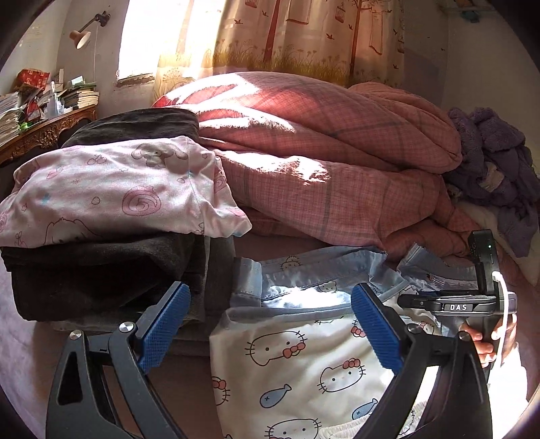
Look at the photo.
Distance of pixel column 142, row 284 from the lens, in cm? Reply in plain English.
The range from the camera to pixel column 142, row 284 is 11.2 cm.
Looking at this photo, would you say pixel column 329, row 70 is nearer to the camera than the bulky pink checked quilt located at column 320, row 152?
Nope.
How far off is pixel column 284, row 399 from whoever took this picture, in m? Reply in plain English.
The distance from the camera to pixel column 284, row 399 is 0.141 m.
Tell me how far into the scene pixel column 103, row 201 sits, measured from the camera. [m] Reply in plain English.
The distance from the camera to pixel column 103, row 201 is 0.117 m.
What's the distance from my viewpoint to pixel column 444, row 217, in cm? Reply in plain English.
The depth of pixel column 444, row 217 is 36.0 cm.
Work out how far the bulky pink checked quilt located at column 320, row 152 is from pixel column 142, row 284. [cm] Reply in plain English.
The distance from the bulky pink checked quilt located at column 320, row 152 to pixel column 142, row 284 is 30.6 cm.
